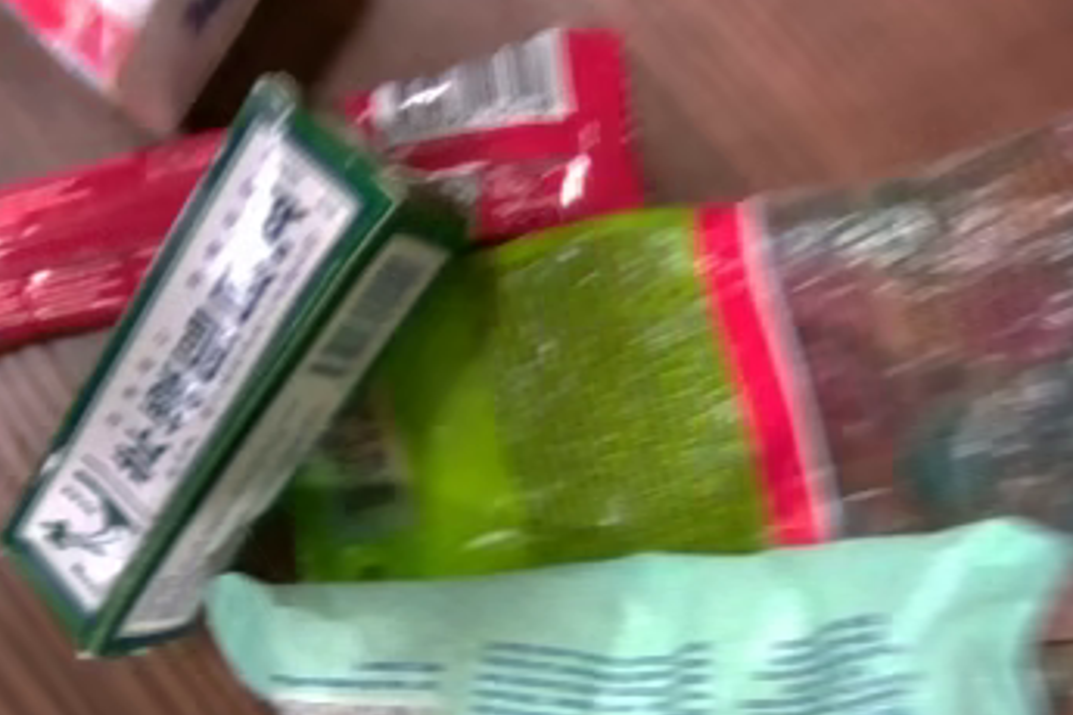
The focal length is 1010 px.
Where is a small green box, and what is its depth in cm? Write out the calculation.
Location: (303, 253)
Edge pixels: (121, 320), (303, 452)
Size in pixels = sqrt((303 - 121)**2 + (452 - 320)**2) = 225 px
Real size ~ 3.5 cm
Depth = focal length * real size / size in pixels = 1010 * 3.5 / 225 = 15.7 cm
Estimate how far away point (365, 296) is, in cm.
15.1
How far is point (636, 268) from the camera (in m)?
0.16
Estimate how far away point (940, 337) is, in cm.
14.9
